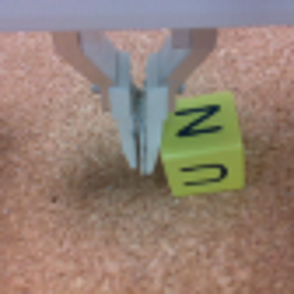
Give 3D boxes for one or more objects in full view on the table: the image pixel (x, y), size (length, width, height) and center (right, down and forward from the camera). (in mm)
- yellow letter cube: [201, 141], [35, 33, 37], [26, 0, 175] mm

